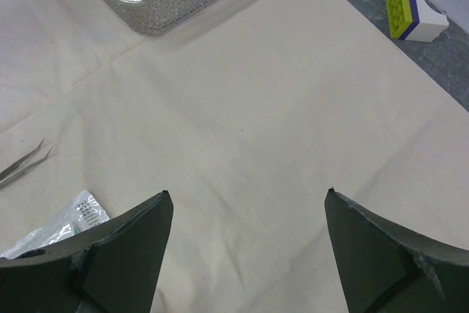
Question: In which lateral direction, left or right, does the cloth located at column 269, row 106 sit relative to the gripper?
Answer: Right, as far as I can tell.

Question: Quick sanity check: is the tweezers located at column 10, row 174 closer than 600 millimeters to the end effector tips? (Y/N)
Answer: Y.

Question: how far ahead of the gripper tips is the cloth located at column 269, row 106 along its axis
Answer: 183 millimeters more.

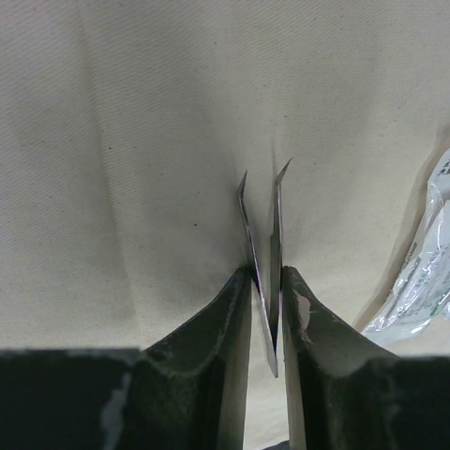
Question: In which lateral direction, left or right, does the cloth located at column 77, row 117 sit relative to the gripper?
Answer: Left, as far as I can tell.

